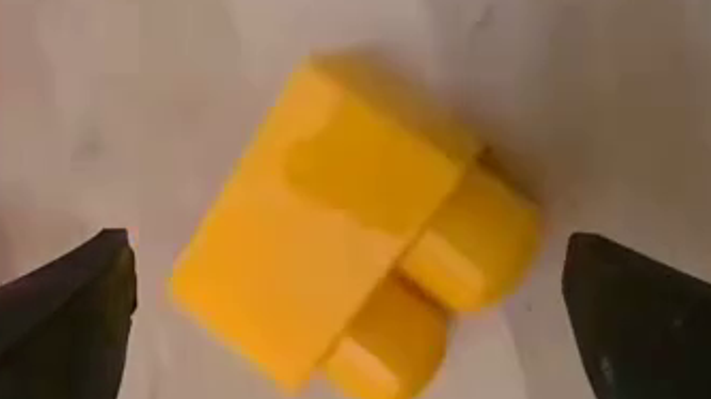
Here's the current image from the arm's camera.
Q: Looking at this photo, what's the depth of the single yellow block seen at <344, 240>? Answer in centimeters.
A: In camera coordinates, the single yellow block seen at <344, 240> has a depth of 13.3cm.
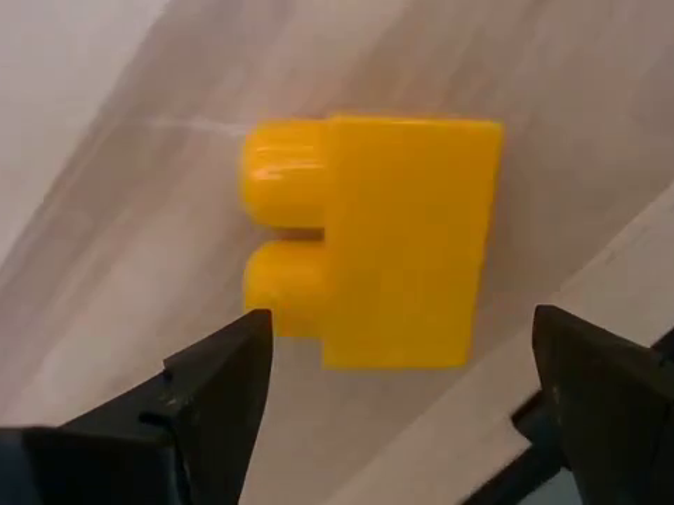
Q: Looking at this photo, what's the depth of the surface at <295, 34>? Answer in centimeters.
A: In camera coordinates, the surface at <295, 34> has a depth of 11.9cm.
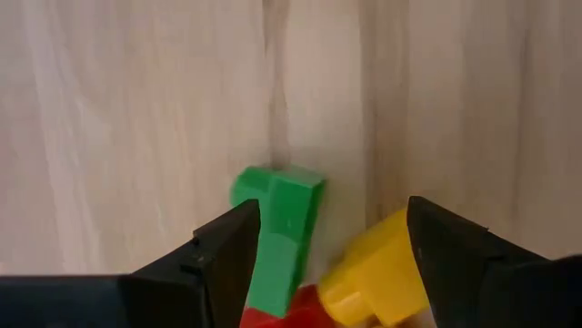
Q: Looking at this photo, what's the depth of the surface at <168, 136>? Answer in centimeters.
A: In camera coordinates, the surface at <168, 136> has a depth of 15.8cm.
